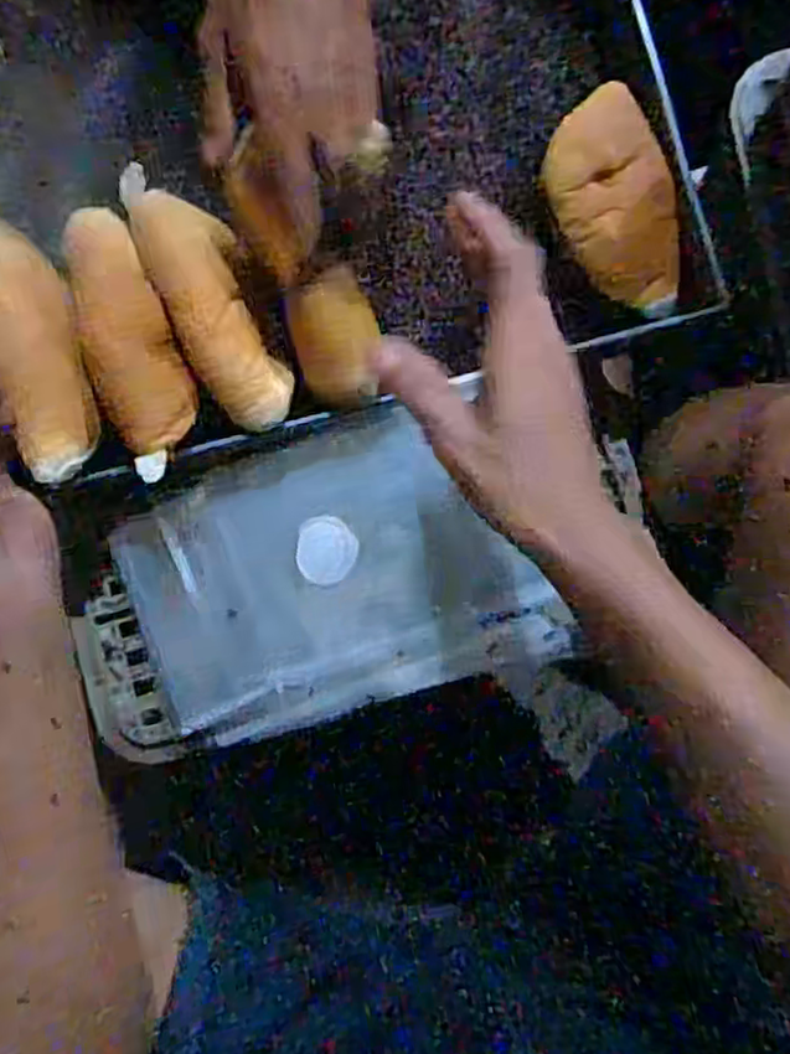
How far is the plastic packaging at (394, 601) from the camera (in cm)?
55.4
